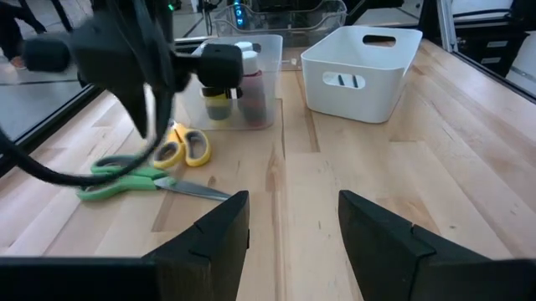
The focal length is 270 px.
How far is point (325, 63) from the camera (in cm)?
35.4
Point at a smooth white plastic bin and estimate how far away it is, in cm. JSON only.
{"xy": [332, 96], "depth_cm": 37.7}
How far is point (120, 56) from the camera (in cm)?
19.0
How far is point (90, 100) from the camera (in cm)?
51.1
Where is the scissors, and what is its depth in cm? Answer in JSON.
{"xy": [146, 179], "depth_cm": 30.6}
